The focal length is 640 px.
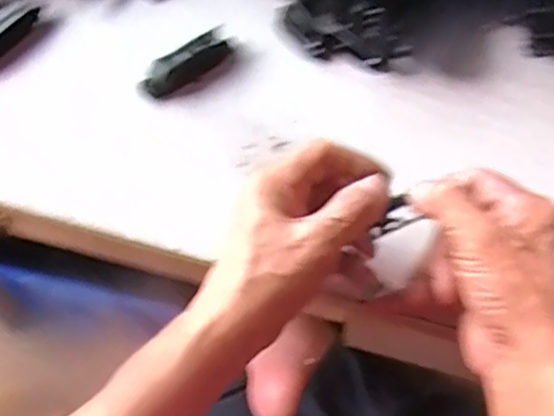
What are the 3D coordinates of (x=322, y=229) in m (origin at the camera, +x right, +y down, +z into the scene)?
(0.024, 0.011, 0.336)

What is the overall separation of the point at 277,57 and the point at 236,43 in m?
0.03

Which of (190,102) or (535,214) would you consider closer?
(535,214)

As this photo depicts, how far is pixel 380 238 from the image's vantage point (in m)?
0.38

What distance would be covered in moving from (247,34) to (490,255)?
27.1cm

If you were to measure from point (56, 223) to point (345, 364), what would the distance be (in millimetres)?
281

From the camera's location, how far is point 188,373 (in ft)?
1.06

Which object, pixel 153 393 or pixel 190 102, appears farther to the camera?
pixel 190 102

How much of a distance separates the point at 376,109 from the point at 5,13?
300mm

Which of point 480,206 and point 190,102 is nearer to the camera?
point 480,206

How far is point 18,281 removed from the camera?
3.141ft

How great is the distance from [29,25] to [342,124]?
26.2cm

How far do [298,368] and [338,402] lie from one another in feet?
0.15

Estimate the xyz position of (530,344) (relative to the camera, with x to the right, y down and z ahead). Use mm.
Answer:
(123, 66, 313)

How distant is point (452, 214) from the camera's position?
1.113ft

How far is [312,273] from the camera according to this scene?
0.33 meters

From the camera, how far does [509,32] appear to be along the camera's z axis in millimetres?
488

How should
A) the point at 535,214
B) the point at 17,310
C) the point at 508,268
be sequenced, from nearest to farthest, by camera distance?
the point at 508,268 < the point at 535,214 < the point at 17,310

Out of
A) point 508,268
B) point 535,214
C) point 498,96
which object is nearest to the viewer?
point 508,268

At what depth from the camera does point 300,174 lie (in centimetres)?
35.5

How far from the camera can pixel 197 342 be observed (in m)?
0.32

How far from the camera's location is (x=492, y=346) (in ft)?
1.08

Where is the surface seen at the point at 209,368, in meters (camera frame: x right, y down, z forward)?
(-0.035, 0.083, 0.330)
